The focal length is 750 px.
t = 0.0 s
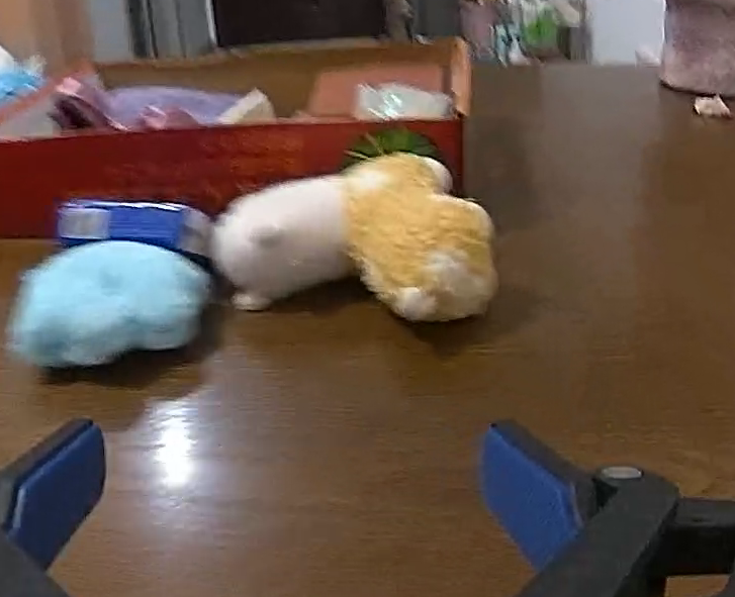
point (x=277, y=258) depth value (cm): 34.5
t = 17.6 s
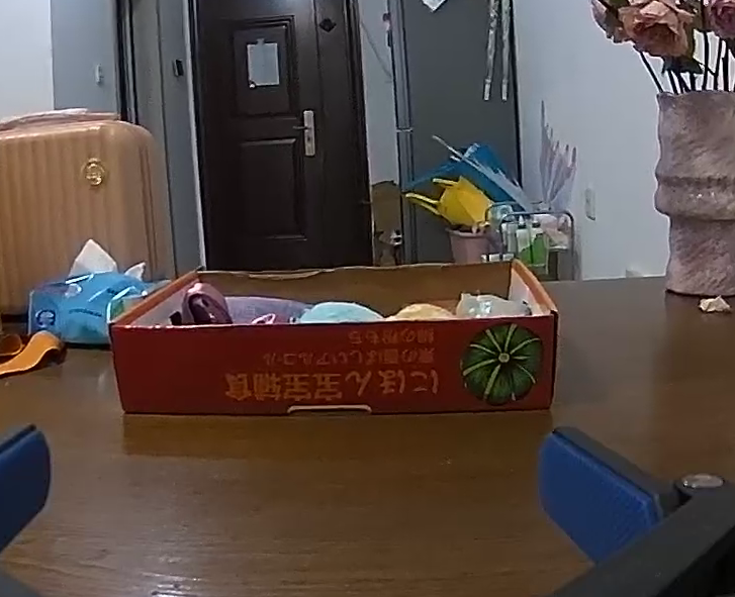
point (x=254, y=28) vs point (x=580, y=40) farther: point (x=254, y=28)
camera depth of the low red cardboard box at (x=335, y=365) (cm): 53.2
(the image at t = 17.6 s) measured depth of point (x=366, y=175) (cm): 508.9
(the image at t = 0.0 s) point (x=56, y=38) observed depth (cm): 73.1
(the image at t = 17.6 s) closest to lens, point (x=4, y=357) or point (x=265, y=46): point (x=4, y=357)
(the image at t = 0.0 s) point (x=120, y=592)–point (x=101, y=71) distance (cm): 52.8
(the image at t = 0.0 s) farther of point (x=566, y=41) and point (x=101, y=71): point (x=566, y=41)
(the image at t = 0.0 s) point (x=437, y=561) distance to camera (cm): 22.3
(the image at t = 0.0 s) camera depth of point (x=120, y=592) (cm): 21.3
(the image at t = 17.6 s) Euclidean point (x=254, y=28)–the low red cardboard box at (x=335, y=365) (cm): 481.7
